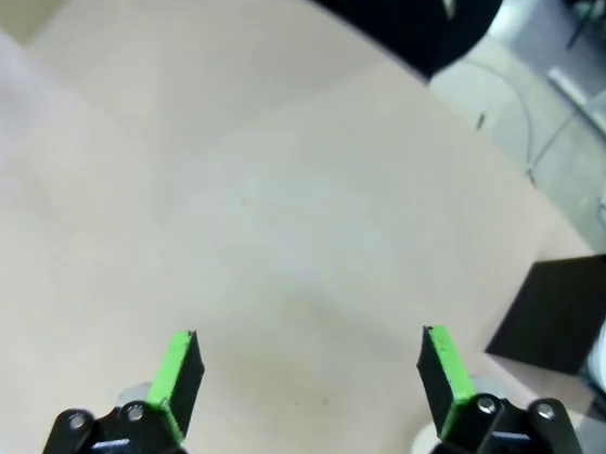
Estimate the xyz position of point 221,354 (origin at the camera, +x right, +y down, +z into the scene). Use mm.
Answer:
(-70, 110, 323)

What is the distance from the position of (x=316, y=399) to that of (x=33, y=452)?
0.30 m

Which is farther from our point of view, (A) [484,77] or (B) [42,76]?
(A) [484,77]

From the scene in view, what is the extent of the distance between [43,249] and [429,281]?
361 mm

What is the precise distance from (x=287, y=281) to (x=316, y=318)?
40 millimetres

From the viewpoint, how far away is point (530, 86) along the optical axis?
146.1 centimetres

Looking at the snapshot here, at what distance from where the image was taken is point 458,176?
364 millimetres

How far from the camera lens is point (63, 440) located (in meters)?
0.07

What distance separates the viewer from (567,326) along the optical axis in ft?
0.86

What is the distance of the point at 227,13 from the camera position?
0.36 m

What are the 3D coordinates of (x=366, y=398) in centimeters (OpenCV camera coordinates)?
(5.8, 15.4, 33.2)

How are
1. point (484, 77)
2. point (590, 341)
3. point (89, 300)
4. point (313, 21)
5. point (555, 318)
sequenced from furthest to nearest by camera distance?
point (484, 77)
point (313, 21)
point (89, 300)
point (555, 318)
point (590, 341)

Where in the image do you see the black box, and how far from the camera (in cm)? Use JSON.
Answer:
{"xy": [561, 309], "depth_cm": 28.2}

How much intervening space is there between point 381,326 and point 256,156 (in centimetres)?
18.7

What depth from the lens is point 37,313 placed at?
0.31 meters

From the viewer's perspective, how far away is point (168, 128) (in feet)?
1.11

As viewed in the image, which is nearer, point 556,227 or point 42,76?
point 42,76

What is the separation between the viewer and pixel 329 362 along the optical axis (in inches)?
13.07
